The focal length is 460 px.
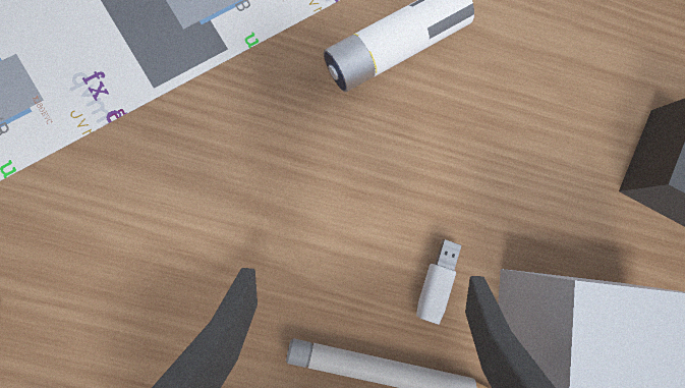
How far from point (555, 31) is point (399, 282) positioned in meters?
0.149

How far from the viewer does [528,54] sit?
0.229 metres

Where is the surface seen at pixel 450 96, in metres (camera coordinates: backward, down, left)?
(-0.223, -0.047, -0.052)

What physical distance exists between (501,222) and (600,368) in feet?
0.258

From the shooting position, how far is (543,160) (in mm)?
224

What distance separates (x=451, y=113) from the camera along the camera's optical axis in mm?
222

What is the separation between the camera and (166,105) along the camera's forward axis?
0.690ft

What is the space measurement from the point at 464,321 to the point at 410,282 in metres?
0.031

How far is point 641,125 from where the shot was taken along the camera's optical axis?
0.231 meters

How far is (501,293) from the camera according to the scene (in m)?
0.213

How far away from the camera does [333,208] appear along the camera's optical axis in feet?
0.698

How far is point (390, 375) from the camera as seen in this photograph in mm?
198

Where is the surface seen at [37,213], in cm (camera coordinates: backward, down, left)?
(-20.1, 0.8, 13.0)

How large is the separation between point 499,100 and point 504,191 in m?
0.045
